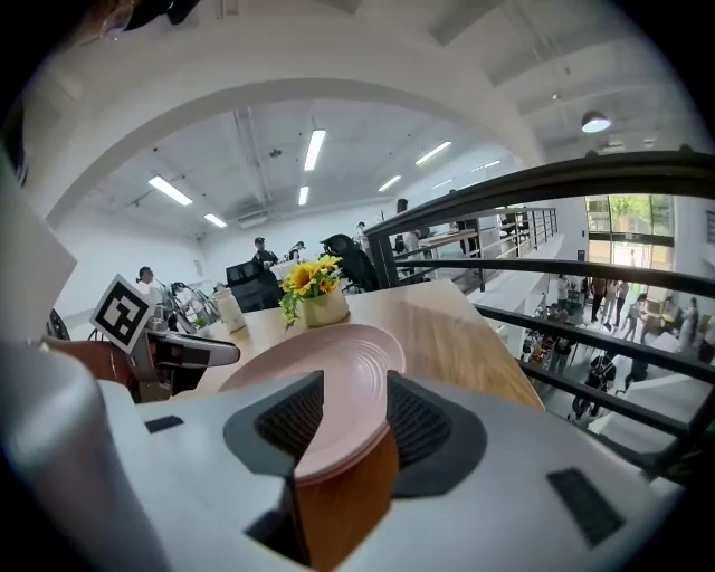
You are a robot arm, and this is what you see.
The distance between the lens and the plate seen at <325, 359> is 25.6 cm.
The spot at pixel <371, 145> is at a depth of 344.1 cm.
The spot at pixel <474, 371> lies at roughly 16.5 cm from the camera.
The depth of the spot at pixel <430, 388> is 7.7 cm.
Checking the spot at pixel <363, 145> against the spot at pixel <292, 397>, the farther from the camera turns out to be the spot at pixel <363, 145>.
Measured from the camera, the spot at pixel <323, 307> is 40.3 cm away.
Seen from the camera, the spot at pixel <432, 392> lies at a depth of 7.2 cm.
